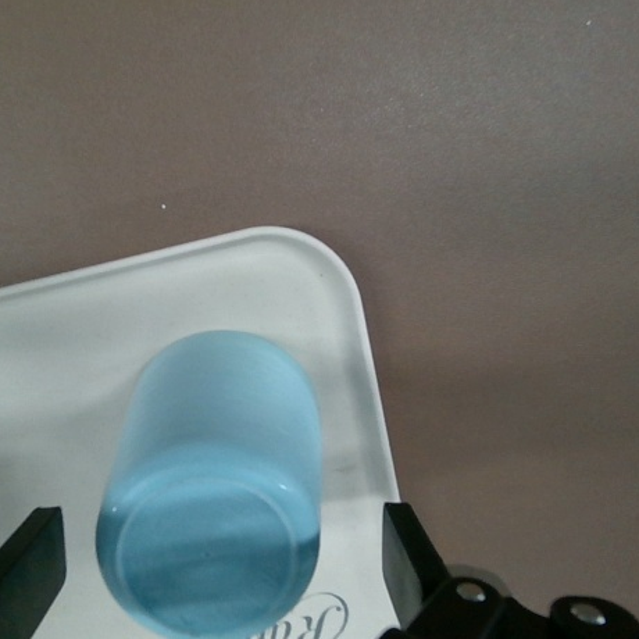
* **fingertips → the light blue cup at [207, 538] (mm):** 36
